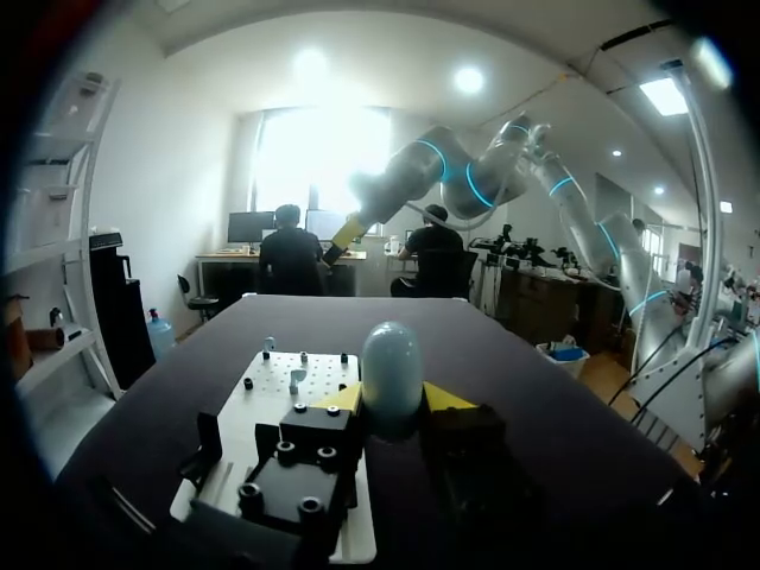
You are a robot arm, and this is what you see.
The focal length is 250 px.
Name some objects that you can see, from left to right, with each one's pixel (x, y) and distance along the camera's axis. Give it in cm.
- black office chair: [207, 306]; 145.2 cm
- computer monitor: [244, 227]; 218.1 cm
- white perforated plate: [260, 394]; 24.8 cm
- black office chair: [309, 279]; 168.9 cm
- computer monitor: [324, 225]; 215.2 cm
- wooden desk: [352, 258]; 199.9 cm
- black office chair: [442, 273]; 169.9 cm
- wooden desk: [536, 308]; 158.4 cm
- white trash bin: [575, 367]; 113.7 cm

